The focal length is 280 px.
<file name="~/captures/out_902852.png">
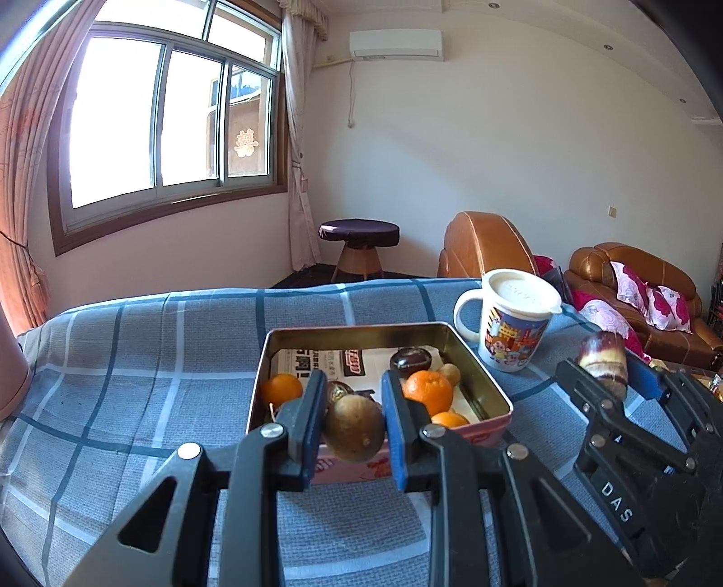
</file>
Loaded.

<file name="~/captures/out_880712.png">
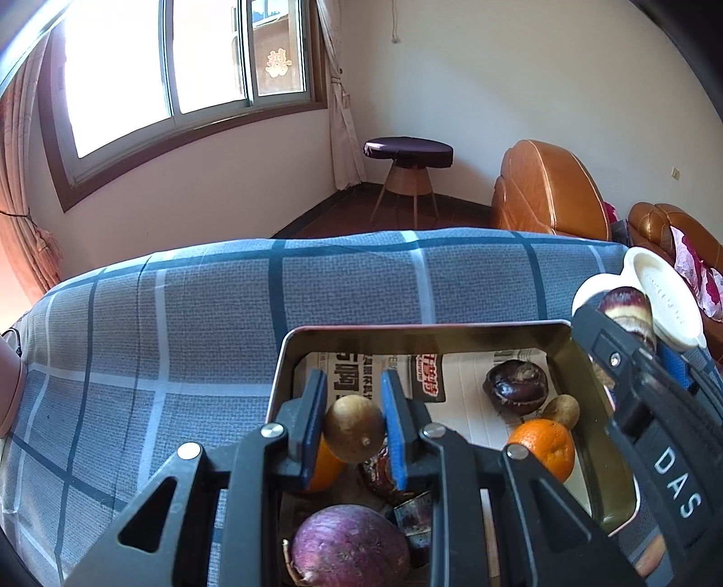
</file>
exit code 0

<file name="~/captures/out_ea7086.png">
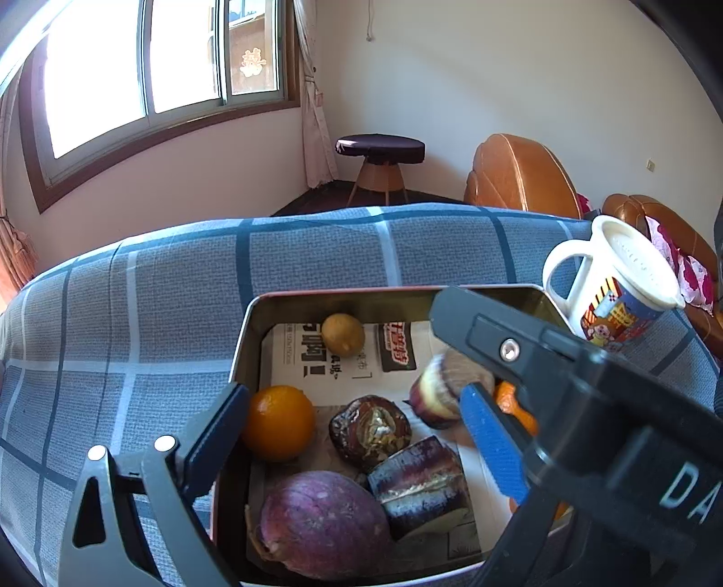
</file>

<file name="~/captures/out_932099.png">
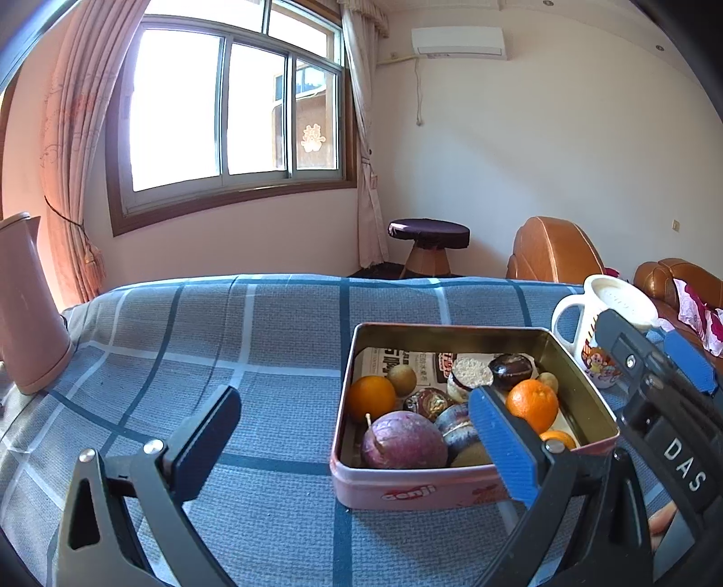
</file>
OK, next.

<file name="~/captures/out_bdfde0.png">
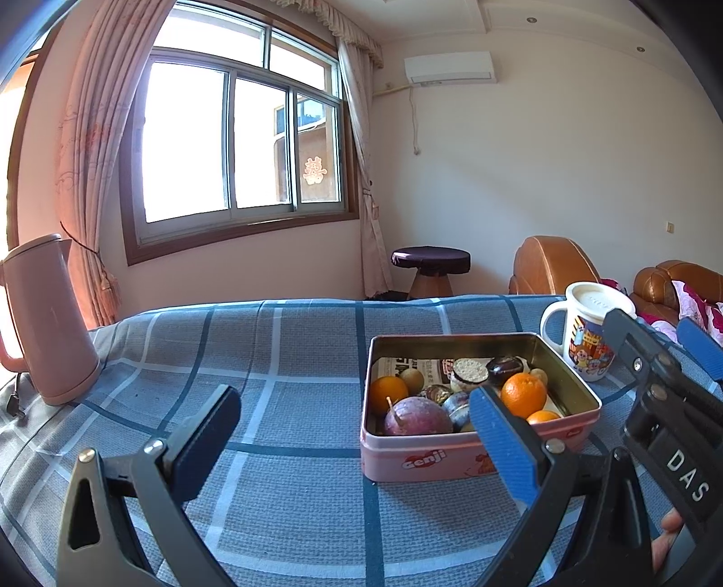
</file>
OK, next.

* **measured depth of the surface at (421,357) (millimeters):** 306
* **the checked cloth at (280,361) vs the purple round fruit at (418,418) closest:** purple round fruit
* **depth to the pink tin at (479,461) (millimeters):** 160
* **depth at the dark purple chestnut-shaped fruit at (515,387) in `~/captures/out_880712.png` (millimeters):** 146
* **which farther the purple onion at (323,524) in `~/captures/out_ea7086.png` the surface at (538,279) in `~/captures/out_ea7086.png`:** surface at (538,279) in `~/captures/out_ea7086.png`
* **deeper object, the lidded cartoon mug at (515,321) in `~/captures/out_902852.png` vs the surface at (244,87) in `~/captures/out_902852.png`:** surface at (244,87) in `~/captures/out_902852.png`
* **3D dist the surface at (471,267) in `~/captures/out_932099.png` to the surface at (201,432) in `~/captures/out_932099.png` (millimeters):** 2519
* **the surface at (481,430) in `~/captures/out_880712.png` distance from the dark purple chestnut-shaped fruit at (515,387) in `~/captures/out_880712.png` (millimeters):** 36
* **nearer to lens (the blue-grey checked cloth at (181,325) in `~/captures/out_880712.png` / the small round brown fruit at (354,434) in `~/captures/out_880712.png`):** small round brown fruit
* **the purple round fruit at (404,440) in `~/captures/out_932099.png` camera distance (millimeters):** 133
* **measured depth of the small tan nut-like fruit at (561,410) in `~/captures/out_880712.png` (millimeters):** 131
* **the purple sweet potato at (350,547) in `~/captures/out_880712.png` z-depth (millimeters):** 75
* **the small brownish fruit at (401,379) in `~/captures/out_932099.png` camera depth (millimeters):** 223
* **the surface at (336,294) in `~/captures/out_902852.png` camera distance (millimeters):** 346
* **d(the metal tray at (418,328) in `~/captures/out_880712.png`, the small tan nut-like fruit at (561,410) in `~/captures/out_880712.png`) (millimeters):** 113
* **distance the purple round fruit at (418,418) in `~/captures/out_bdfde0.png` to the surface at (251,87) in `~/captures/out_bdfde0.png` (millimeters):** 1923
